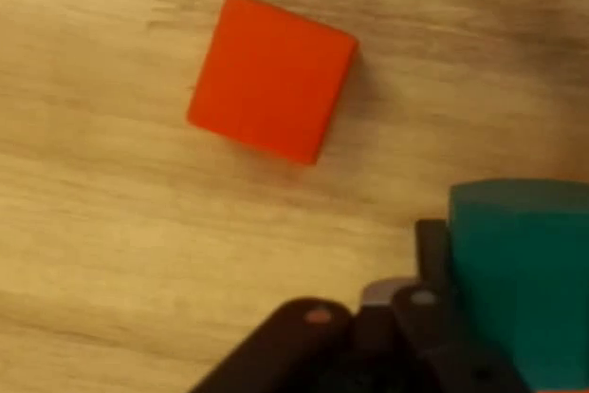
Moving rightward in the image from the red block near 272,80, is the gripper heading away from or toward the green block near 541,299?
Answer: Toward
Reading the picture as a north-up map, is the green block near 541,299 further north than the red block near 272,80?
Answer: No
From the camera's view, which side of the green block near 541,299 faces away from the red block near 272,80, left or right, so a sideways reach there won't hit the red block near 272,80?
Answer: Right
